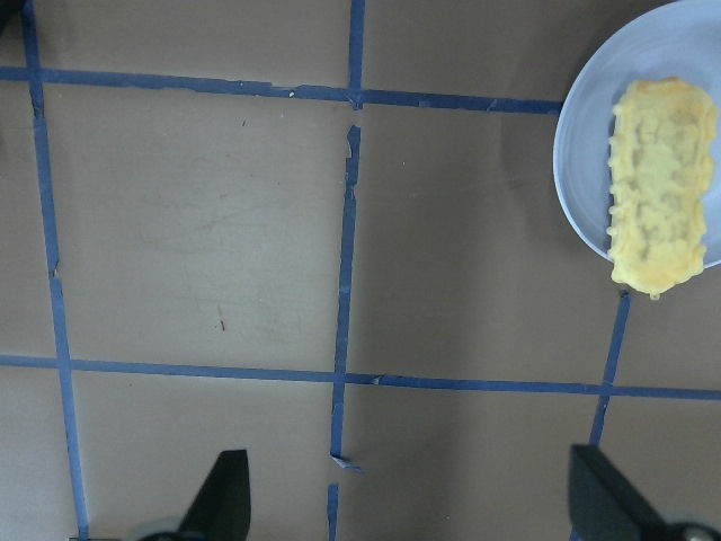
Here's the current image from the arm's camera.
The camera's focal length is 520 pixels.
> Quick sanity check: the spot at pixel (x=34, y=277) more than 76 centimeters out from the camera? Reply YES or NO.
NO.
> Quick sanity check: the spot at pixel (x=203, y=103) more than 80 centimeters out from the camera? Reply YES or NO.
NO.
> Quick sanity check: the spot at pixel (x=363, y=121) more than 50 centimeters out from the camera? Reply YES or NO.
NO.
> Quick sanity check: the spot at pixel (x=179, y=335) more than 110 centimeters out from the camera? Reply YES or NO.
NO.
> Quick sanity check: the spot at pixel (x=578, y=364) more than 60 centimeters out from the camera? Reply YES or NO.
NO.
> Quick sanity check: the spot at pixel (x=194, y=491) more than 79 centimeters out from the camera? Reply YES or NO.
NO.
